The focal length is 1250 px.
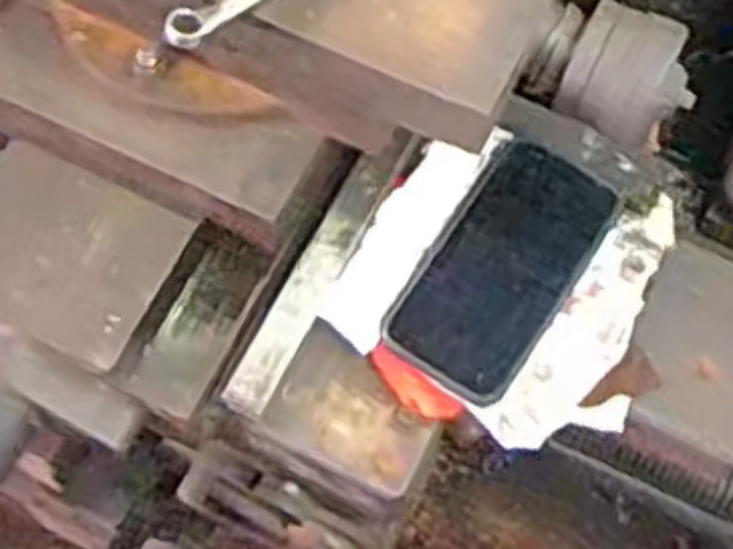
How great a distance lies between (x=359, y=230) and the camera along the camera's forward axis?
740mm

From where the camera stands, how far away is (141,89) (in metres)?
0.73

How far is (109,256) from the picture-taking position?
28.11 inches

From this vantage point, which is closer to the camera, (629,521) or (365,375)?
(365,375)

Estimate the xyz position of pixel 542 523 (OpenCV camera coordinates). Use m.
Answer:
(0.167, 0.237, 1.191)

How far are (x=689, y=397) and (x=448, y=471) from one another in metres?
0.50

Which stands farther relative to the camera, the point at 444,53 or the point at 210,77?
the point at 210,77

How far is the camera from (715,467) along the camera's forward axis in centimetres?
73.7

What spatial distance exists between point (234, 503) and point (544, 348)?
0.24 meters

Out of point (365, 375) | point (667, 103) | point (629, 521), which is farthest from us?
point (629, 521)

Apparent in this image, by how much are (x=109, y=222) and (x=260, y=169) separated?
9.2 centimetres

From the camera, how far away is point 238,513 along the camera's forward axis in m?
0.83

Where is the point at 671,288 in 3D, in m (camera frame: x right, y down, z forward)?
(0.183, 0.008, 0.752)

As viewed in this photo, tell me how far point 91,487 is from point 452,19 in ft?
1.37

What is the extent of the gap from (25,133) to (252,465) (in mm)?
244

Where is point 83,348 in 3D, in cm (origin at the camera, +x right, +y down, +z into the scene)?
(-15.9, 4.2, 70.2)

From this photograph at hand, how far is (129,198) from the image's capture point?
2.348 feet

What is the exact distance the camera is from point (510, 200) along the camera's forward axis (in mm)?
760

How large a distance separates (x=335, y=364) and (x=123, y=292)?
12.7cm

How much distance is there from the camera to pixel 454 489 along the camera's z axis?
3.964 ft

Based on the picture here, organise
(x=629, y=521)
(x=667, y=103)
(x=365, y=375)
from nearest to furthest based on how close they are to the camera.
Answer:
(x=667, y=103) → (x=365, y=375) → (x=629, y=521)

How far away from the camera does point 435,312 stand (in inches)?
28.88
